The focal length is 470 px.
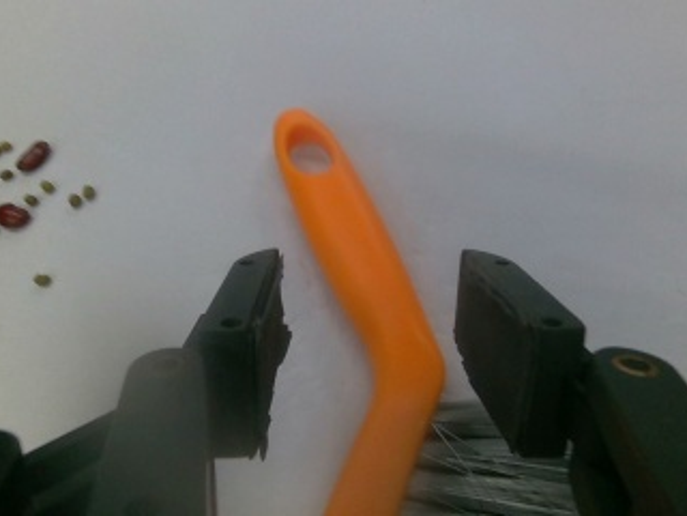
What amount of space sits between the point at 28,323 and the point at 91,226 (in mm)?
40

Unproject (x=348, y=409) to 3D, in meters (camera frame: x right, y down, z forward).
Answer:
(0.001, 0.044, 0.136)

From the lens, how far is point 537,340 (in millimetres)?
70

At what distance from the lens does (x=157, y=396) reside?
62 mm

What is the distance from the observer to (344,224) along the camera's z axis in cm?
15.4

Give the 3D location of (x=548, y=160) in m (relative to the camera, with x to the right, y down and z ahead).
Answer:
(0.076, -0.036, 0.174)

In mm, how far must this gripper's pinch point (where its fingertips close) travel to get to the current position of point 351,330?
38

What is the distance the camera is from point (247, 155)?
0.183 m

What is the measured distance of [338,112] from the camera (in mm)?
192

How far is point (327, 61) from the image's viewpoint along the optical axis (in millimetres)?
206

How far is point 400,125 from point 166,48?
12.1cm

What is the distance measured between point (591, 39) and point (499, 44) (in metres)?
0.039

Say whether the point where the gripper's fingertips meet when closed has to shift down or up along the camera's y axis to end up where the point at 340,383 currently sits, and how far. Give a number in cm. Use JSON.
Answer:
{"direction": "down", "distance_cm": 3.1}

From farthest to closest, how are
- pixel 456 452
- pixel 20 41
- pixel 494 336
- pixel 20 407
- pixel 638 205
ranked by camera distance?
pixel 20 41 → pixel 638 205 → pixel 20 407 → pixel 456 452 → pixel 494 336

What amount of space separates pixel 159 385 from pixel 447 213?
4.87 inches

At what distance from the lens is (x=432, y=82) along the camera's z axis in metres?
0.196

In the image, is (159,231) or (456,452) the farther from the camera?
(159,231)

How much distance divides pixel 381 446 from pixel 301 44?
0.176m

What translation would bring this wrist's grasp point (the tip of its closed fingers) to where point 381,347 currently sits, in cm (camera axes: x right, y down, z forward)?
(0.5, 1.9, 1.8)

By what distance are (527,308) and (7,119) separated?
0.752ft

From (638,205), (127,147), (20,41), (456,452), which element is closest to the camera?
(456,452)

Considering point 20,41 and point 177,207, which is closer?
point 177,207

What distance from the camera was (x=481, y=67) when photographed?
0.653ft

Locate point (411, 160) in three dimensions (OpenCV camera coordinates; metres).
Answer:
(0.025, -0.037, 0.178)

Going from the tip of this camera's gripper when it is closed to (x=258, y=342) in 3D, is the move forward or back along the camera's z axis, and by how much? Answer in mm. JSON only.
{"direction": "back", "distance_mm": 40}

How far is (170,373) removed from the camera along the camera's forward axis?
0.067 meters

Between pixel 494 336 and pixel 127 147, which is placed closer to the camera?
pixel 494 336
